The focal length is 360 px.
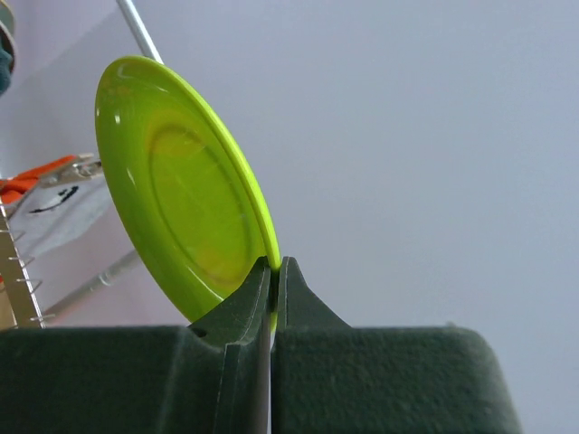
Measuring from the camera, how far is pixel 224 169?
0.155 m

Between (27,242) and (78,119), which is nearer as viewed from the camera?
(27,242)

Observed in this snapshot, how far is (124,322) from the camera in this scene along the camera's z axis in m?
0.677

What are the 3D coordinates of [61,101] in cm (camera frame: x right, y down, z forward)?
(-54.3, -27.7, 82.9)

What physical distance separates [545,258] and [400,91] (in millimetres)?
338

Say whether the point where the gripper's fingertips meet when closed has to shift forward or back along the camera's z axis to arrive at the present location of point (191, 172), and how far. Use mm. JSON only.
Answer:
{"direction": "forward", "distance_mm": 22}

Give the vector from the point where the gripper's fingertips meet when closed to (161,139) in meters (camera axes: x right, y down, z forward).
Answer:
(-0.058, -0.059, 0.025)

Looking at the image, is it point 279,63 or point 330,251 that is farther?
point 279,63

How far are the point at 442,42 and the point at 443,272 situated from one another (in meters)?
0.380

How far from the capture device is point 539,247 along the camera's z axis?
1.638 ft

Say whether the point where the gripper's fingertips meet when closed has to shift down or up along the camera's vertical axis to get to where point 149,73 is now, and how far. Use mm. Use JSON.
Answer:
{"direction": "up", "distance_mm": 79}

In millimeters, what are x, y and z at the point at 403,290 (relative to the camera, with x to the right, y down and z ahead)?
(172, 110, 546)

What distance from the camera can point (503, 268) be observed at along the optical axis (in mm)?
510

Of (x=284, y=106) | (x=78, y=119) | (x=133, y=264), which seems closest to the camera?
(x=133, y=264)

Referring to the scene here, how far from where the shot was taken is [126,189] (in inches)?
8.09

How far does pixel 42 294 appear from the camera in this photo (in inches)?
29.32

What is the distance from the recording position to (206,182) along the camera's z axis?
0.546 feet

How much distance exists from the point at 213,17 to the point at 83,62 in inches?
13.70

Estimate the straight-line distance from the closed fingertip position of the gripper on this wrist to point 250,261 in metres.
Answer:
0.021

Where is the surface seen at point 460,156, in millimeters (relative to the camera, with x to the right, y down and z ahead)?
(263, -97, 552)

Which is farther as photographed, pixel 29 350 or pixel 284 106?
pixel 284 106

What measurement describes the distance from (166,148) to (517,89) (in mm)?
573

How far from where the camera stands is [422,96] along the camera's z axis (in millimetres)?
583

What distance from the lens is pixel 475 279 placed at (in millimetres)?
520

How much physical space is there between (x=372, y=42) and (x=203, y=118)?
1.947 ft

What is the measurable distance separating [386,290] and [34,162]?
0.827 metres

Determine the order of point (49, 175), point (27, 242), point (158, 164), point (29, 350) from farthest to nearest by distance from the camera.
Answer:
point (27, 242) → point (49, 175) → point (158, 164) → point (29, 350)
